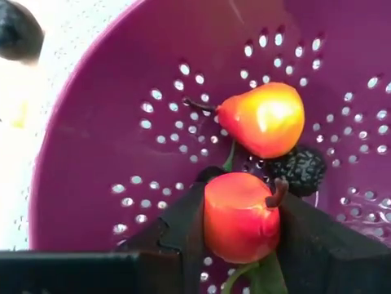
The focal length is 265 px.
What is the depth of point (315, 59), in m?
0.10
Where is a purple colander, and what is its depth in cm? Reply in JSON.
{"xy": [97, 163], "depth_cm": 9.0}
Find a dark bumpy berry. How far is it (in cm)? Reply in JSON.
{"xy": [299, 170], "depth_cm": 11.4}
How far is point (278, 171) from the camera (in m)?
0.12
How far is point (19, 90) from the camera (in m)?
0.29
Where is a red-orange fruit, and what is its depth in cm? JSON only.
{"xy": [240, 216], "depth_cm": 8.3}
